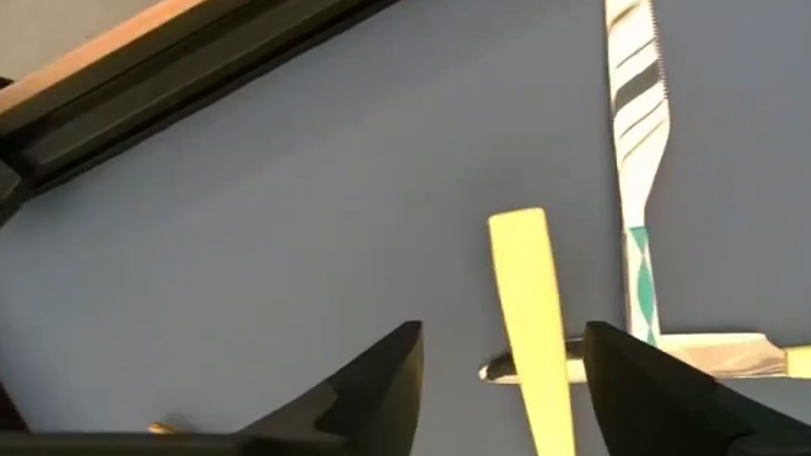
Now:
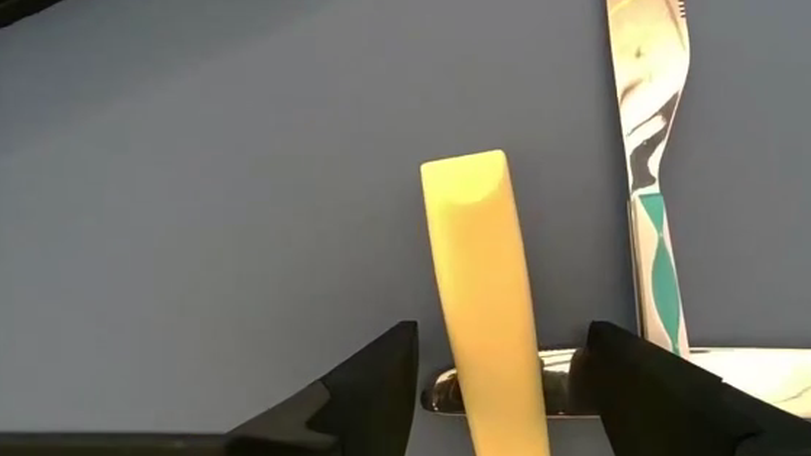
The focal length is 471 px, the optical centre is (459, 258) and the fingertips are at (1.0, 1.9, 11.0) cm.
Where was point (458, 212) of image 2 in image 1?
[513, 253]
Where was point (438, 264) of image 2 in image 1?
[500, 286]
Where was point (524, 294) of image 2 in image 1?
[556, 306]
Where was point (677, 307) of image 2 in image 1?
[653, 306]
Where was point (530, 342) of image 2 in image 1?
[560, 339]
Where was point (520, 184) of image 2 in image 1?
[552, 228]
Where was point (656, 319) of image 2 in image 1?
[639, 314]
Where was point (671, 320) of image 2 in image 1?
[649, 315]
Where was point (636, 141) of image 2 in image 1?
[628, 192]
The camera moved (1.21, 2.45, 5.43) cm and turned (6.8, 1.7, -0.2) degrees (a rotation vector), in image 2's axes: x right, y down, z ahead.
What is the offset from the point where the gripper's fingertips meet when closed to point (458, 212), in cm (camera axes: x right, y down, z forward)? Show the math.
In image 1: (513, 253)
Lens distortion: small
Corrected for the turn = (513, 253) rotated by (-6.8, -1.7, 0.2) degrees = (499, 309)
Disparity in y = 309 − 212 = 97 px
Pixels from centre = 309 − 258 = 51 px
Depth = (focal length × move down − pixels from centre × move ahead) / disparity = (471 × 2.45 − 51 × 5.43) / 97 = (1153.95 − 276.93) / 97 = 877.02 / 97 = 9.0 cm
Right of the camera = (x − centre x) × depth / focal length = (458 − 459) × 9.0 / 471 = 0.0 cm
Down from the camera = (y − centre y) × depth / focal length = (212 − 258) × 9.0 / 471 = -0.9 cm
From the fingertips = (right, down, depth) − fingertips = (0.0, -0.9, 9.0) − (1.0, 1.9, 11.0) = (-1.0, -2.8, -2.0) cm
Is that point where the fingertips would close? no
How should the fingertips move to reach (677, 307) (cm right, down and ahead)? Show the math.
In image 1: (653, 306)
Lens distortion: small
Corrected for the turn = (653, 306) rotated by (-6.8, -1.7, 0.2) degrees = (640, 363)
Disparity in y = 363 − 307 = 56 px
Pixels from centre = 363 − 258 = 105 px
Depth = (focal length × move down − pixels from centre × move ahead) / disparity = (471 × 2.45 − 105 × 5.43) / 56 = (1153.95 − 570.15) / 56 = 583.8 / 56 = 10.4 cm
Right of the camera = (x − centre x) × depth / focal length = (677 − 459) × 10.4 / 471 = 4.8 cm
Down from the camera = (y − centre y) × depth / focal length = (307 − 258) × 10.4 / 471 = 1.1 cm
From the fingertips = (right, down, depth) − fingertips = (4.8, 1.1, 10.4) − (1.0, 1.9, 11.0) = (3.8, -0.8, -0.6) cm
Is that point where the fingertips would close? maybe
